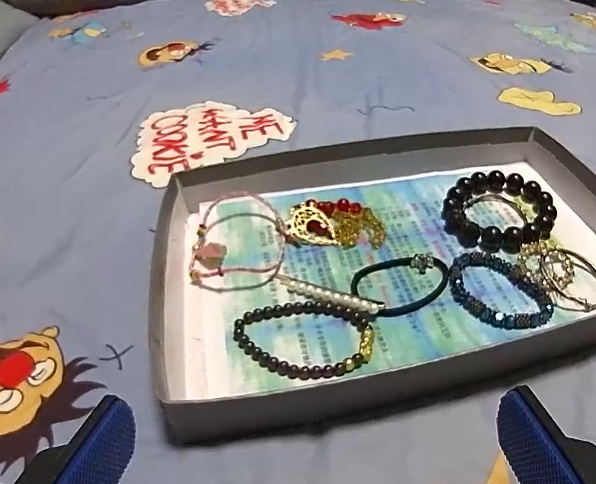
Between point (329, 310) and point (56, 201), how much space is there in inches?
9.99

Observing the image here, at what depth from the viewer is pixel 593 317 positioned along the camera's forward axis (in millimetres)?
195

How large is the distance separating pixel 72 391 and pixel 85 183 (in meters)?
0.216

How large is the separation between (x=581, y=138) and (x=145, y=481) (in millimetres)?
468

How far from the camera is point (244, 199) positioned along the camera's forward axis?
1.119 feet

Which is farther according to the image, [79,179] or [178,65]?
[178,65]

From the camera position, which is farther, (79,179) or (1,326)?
(79,179)

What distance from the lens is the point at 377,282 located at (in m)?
0.273

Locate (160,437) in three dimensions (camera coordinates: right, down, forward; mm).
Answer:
(-65, 90, 199)

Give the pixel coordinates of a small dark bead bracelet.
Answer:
(301, 339)

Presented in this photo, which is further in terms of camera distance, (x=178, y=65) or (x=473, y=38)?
(x=473, y=38)

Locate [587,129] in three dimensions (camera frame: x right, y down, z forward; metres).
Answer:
(0.301, -0.123, 0.416)

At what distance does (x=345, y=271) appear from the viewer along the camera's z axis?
281 mm

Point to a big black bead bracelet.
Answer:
(499, 209)

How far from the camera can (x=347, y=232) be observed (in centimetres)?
30.7

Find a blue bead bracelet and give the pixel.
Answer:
[499, 290]

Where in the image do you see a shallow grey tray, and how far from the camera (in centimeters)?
(180, 405), 17.9 centimeters

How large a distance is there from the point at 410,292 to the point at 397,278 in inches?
0.49

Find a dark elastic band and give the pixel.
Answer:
(400, 285)

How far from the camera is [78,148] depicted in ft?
1.391

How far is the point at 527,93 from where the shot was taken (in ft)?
1.591

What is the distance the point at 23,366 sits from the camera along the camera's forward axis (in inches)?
8.96
